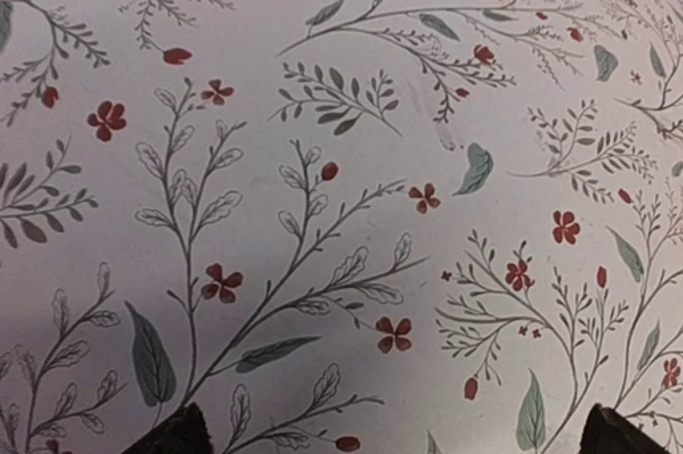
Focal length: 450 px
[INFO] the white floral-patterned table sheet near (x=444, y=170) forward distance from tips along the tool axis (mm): 111
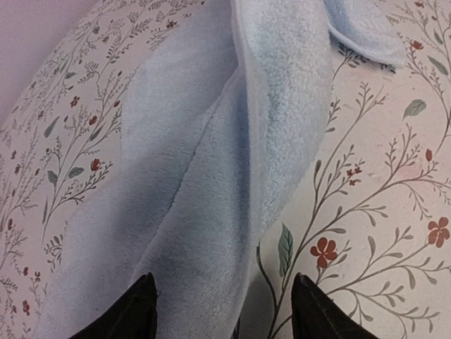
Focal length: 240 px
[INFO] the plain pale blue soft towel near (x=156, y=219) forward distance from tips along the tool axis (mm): 43
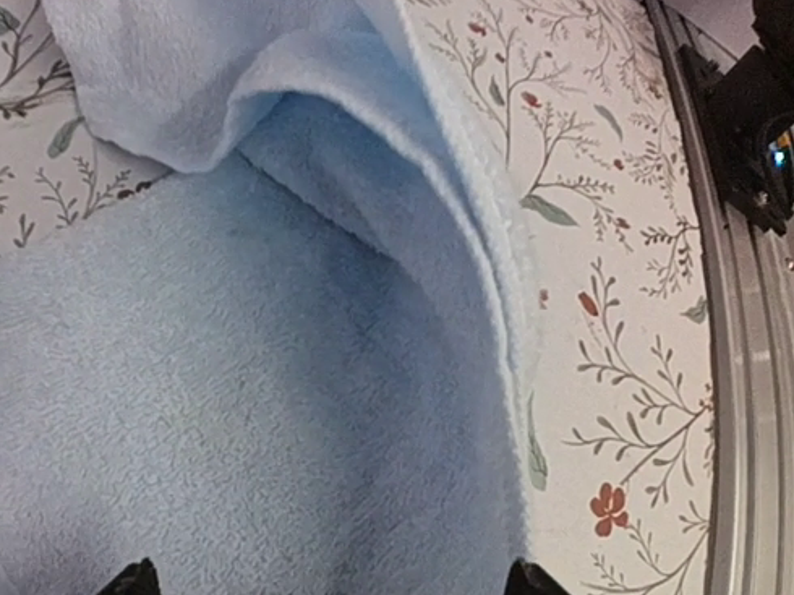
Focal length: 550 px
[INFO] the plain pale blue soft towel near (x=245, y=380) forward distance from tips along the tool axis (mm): 62
